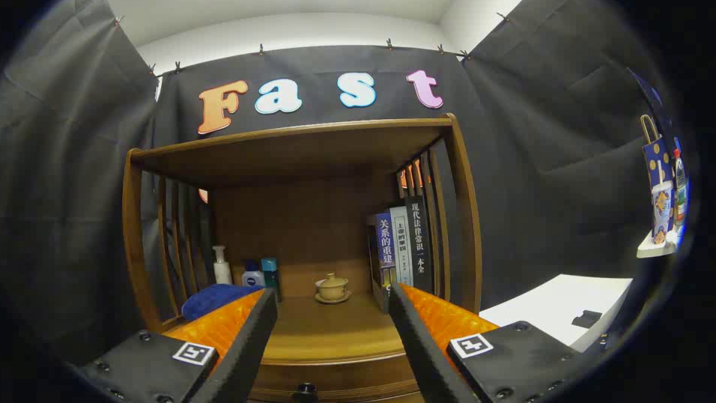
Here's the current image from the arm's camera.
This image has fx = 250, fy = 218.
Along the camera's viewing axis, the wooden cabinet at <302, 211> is 649 millimeters out.
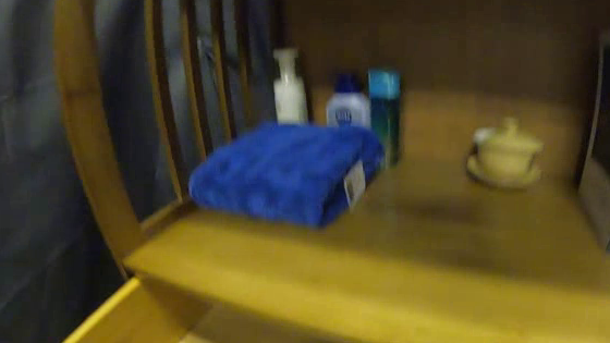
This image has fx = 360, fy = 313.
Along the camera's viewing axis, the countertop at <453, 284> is 217 millimeters out.
